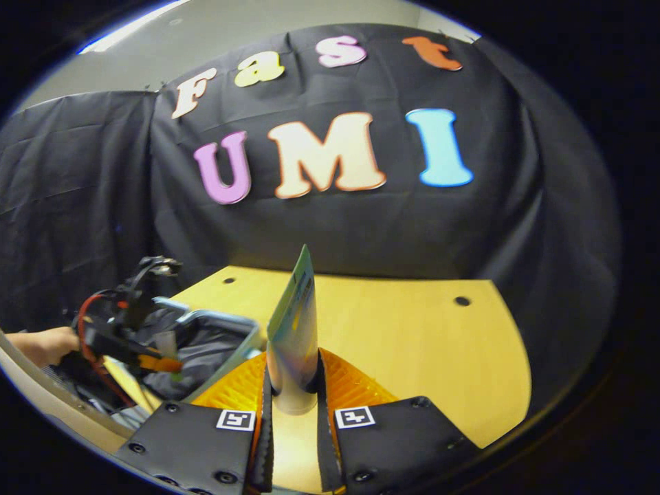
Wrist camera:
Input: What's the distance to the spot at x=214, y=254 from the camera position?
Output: 831 mm
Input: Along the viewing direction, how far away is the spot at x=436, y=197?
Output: 627 mm
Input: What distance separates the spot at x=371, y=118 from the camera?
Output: 586 mm
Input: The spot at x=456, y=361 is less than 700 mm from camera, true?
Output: Yes
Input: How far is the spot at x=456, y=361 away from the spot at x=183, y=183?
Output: 1150 mm
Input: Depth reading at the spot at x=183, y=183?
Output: 752 mm
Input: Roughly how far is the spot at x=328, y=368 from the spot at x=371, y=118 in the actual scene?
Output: 738 mm
